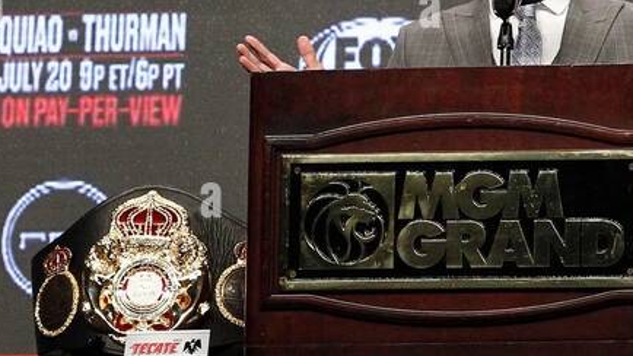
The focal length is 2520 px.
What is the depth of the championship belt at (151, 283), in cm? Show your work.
Edge pixels: (30, 272), (246, 272)
True size ≈ 28.3 cm
Apparent size = 246 - 30 = 216 px
Distance = focal length * true size / apparent size = 2520 * 28.3 / 216 = 330.2 cm
